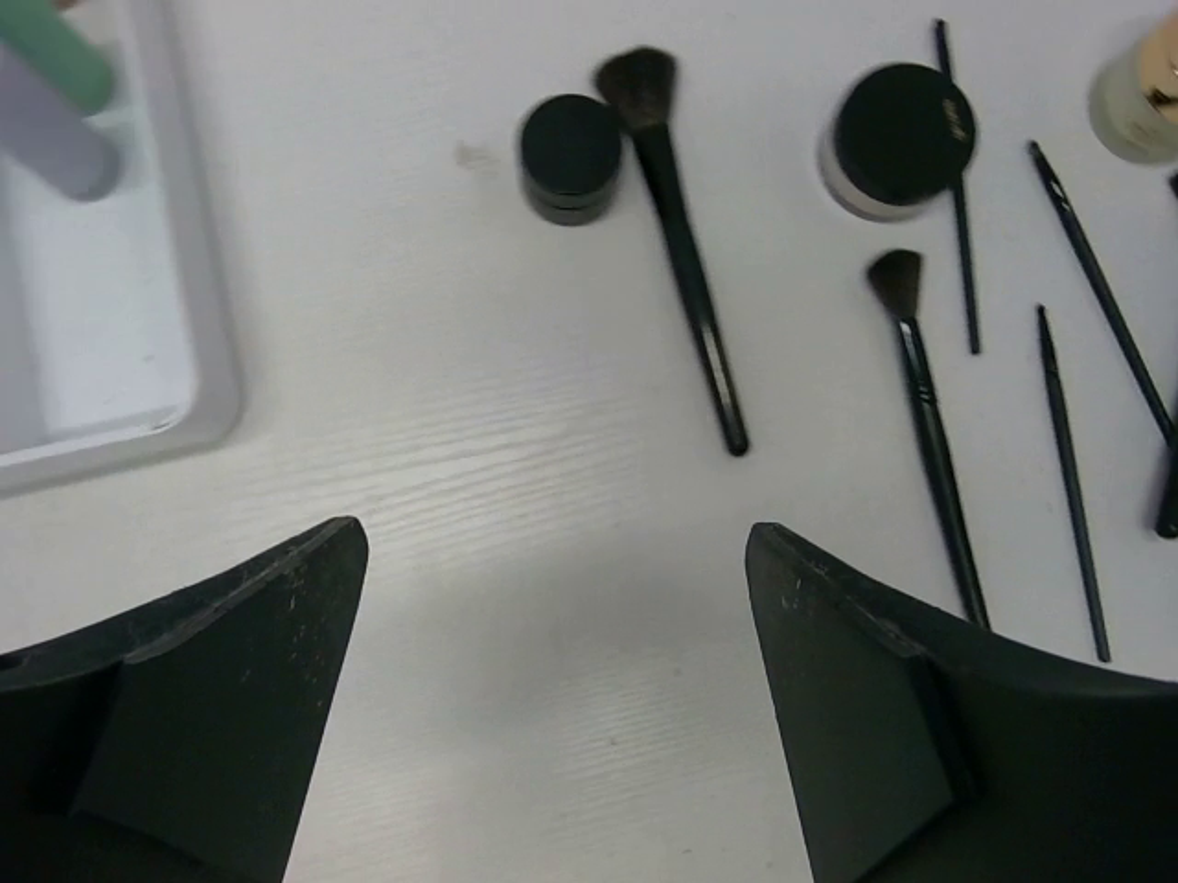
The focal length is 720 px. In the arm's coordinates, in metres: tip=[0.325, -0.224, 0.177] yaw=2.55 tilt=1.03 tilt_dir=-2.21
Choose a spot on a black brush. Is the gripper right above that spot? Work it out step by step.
Black brush: at (635, 81)
Where the gripper would land: (541, 546)
Offset right in the image ~ 0.039 m
Offset up in the image ~ 0.207 m
Image right, in the arm's axes = (cos(yaw), sin(yaw)) = (cos(2.55), sin(2.55)) = (-0.830, 0.558)
Image up, in the arm's axes = (-sin(yaw), cos(yaw)) = (-0.558, -0.830)
Move = offset right * image right + offset up * image up = 0.039 * (-0.830, 0.558) + 0.207 * (-0.558, -0.830) = (-0.148, -0.150) m
Goal = tip + move = (0.325, -0.224) + (-0.148, -0.150) = (0.177, -0.374) m
Length of the move = sqrt((-0.148)**2 + (-0.150)**2) = 0.211 m
Lined up (within 0.02 m)? 0.211 >= 0.02, so no
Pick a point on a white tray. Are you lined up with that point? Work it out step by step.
White tray: at (116, 354)
Where the gripper would land: (541, 546)
Offset right in the image ~ -0.183 m
Offset up in the image ~ 0.080 m
Image right, in the arm's axes = (cos(yaw), sin(yaw)) = (cos(2.55), sin(2.55)) = (-0.830, 0.558)
Image up, in the arm's axes = (-sin(yaw), cos(yaw)) = (-0.558, -0.830)
Move = offset right * image right + offset up * image up = -0.183 * (-0.830, 0.558) + 0.080 * (-0.558, -0.830) = (0.107, -0.169) m
Goal = tip + move = (0.325, -0.224) + (0.107, -0.169) = (0.432, -0.393) m
Length of the move = sqrt(0.107**2 + (-0.169)**2) = 0.200 m
Lined up (within 0.02 m)? 0.200 >= 0.02, so no
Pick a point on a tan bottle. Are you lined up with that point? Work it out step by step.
Tan bottle: at (1134, 91)
Where the gripper would land: (541, 546)
Offset right in the image ~ 0.256 m
Offset up in the image ~ 0.200 m
Image right, in the arm's axes = (cos(yaw), sin(yaw)) = (cos(2.55), sin(2.55)) = (-0.830, 0.558)
Image up, in the arm's axes = (-sin(yaw), cos(yaw)) = (-0.558, -0.830)
Move = offset right * image right + offset up * image up = 0.256 * (-0.830, 0.558) + 0.200 * (-0.558, -0.830) = (-0.324, -0.023) m
Goal = tip + move = (0.325, -0.224) + (-0.324, -0.023) = (0.001, -0.247) m
Length of the move = sqrt((-0.324)**2 + (-0.023)**2) = 0.325 m
Lined up (within 0.02 m)? 0.325 >= 0.02, so no
